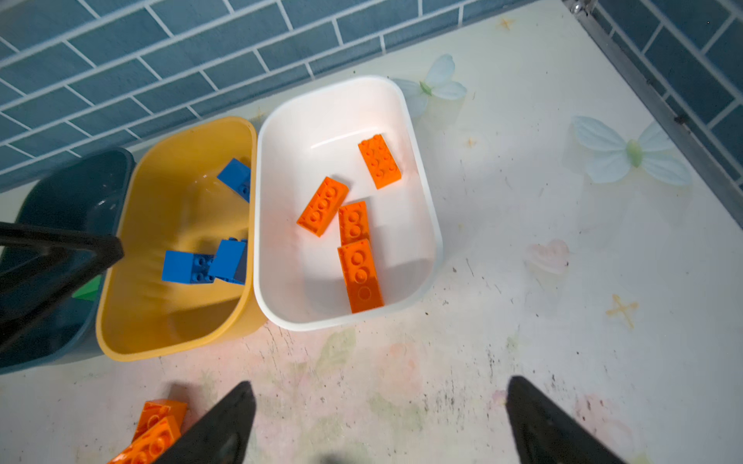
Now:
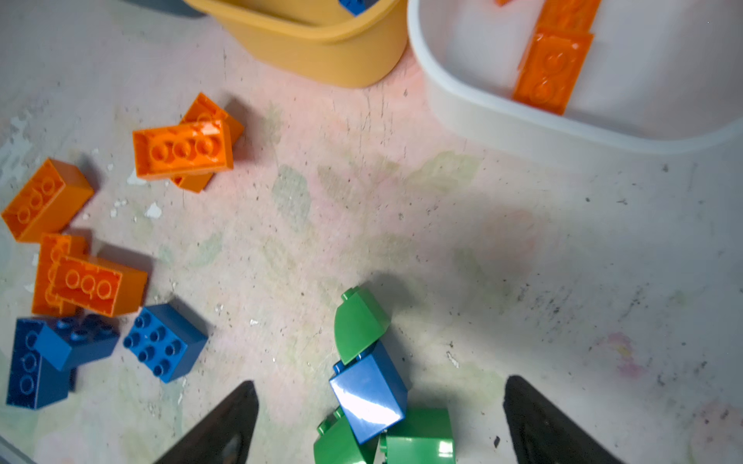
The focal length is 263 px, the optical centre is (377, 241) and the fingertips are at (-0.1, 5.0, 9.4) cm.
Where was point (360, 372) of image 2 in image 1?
out of view
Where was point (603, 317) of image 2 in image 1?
[481, 386]
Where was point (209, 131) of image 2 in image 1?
[159, 430]
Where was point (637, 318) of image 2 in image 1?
[499, 372]
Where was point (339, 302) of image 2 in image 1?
out of view
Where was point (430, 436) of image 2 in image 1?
out of view
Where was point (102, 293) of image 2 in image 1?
out of view
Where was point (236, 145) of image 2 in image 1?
[184, 422]
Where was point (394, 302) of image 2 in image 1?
out of view
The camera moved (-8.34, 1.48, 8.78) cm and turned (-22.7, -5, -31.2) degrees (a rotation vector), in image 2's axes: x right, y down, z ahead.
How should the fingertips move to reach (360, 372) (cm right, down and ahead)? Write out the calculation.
In image 1: out of view, so can't triangulate
Estimated depth ≈ 15.6 cm
Right of the camera ≈ -1.0 cm
Down from the camera ≈ 7.3 cm
From the fingertips = (right, down, depth) - fingertips = (-1.0, 7.3, 15.6) - (-0.1, 5.0, 9.4) = (-0.9, 2.3, 6.2) cm
Would closing now pinch that exact spot? no
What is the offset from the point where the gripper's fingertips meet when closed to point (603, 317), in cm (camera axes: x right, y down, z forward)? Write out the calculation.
In image 1: (481, 386)
Lens distortion: small
With the camera's turn undone = (481, 386) rotated by (22.7, 5, 31.2) degrees = (435, 308)
Disparity in x = 435 - 603 = -168 px
Pixels from centre = 435 - 377 = 58 px
Depth = (focal length * move right - pixels from centre * move ahead) / disparity = (263 * (-8.34) - 58 * 8.78) / (-168) = (-2193.42 - 509.24) / (-168) = -2702.66 / (-168) = 16.1 cm
Right of the camera ≈ 13.9 cm
Down from the camera ≈ 4.3 cm
From the fingertips = (right, down, depth) - fingertips = (13.9, 4.3, 16.1) - (-0.1, 5.0, 9.4) = (14.0, -0.7, 6.7) cm
Would closing now pinch that exact spot? no
